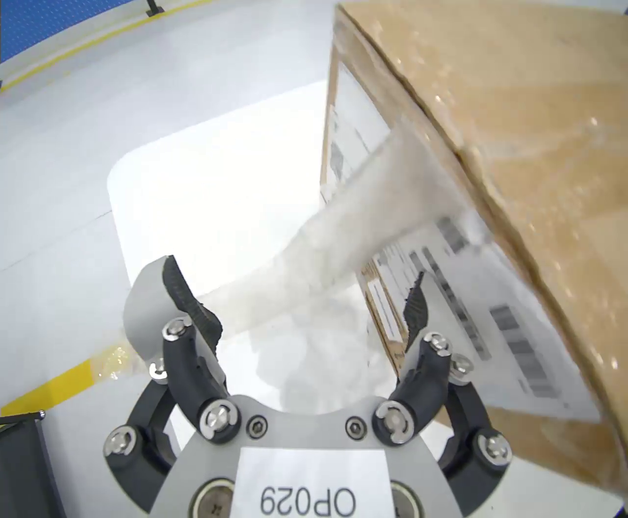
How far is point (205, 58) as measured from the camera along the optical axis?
1428mm

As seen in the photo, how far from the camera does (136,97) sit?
1.316m

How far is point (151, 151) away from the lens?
0.295 metres

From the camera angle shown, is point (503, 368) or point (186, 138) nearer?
point (503, 368)

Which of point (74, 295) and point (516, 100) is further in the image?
point (74, 295)

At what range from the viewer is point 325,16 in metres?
1.572

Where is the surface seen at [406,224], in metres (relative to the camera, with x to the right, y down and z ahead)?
(0.054, -0.021, 0.124)

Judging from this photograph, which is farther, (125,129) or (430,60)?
(125,129)

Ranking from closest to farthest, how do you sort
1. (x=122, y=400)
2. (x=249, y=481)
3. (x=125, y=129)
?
(x=249, y=481) → (x=122, y=400) → (x=125, y=129)

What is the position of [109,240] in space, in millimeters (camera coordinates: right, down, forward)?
(-851, -104, 984)

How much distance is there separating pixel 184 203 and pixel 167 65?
1820 millimetres

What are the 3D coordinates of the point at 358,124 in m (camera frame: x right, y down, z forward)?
(0.034, -0.089, 0.147)

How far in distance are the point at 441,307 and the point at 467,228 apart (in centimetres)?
3.7

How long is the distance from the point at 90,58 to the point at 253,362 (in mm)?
2540

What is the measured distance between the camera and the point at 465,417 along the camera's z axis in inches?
2.83

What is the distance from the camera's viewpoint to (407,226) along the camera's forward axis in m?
0.124

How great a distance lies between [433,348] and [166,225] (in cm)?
27.6

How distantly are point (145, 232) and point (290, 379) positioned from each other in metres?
0.218

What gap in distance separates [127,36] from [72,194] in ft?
4.850

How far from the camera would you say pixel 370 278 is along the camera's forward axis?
206 mm

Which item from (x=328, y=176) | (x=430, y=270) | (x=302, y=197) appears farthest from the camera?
(x=302, y=197)

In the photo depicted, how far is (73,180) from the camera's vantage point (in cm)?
111.1

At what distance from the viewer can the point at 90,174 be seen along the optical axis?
1120mm
